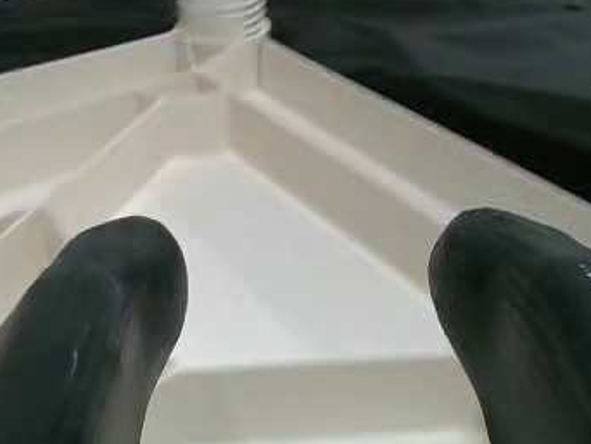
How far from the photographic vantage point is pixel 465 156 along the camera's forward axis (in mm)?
259

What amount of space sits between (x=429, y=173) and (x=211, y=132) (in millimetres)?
103

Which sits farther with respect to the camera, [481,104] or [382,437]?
[481,104]

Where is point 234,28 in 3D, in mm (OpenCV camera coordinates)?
(-30, -94, 338)

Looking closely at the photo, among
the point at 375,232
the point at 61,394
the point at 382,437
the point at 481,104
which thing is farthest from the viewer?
the point at 481,104

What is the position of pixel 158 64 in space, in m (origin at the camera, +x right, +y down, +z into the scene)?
(-0.068, -0.078, 0.341)

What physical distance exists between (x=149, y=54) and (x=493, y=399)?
28.8 cm

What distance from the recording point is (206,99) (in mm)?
314

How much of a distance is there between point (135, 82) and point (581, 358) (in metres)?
0.299

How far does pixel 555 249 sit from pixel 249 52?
276mm

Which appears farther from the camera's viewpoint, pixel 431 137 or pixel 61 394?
pixel 431 137

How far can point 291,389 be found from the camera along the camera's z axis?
0.598 feet

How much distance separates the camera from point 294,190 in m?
0.290

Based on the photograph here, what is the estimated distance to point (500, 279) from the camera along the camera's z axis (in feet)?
0.270

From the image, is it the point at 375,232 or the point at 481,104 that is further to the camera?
the point at 481,104

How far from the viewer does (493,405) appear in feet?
0.280

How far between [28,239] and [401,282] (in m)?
0.130

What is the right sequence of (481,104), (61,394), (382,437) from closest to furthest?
1. (61,394)
2. (382,437)
3. (481,104)

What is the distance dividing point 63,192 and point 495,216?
0.199m

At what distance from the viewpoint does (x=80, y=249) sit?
8.4 centimetres

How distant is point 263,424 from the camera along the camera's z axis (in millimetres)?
185

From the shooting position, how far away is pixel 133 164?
287 mm

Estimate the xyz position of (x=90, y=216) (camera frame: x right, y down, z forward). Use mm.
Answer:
(-79, -2, 265)
